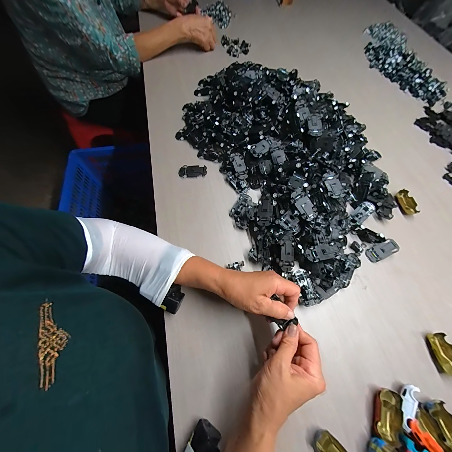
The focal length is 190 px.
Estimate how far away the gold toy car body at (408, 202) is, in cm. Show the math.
Edges: (400, 190), (412, 215)
True size ≈ 6.7 cm
Size in pixels = √((412 - 400)² + (215 - 190)²) = 28 px
Distance = focal length × true size / size in pixels = 190 × 6.7 / 28 = 45.5 cm
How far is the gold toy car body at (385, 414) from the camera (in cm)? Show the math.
Edges: (390, 389), (386, 442)
True size ≈ 8.0 cm
Size in pixels = √((390 - 386)² + (442 - 389)²) = 53 px
Distance = focal length × true size / size in pixels = 190 × 8.0 / 53 = 28.7 cm
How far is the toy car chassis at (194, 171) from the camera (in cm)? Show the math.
Edges: (178, 171), (207, 171)
True size ≈ 6.9 cm
Size in pixels = 207 - 178 = 29 px
Distance = focal length × true size / size in pixels = 190 × 6.9 / 29 = 45.2 cm
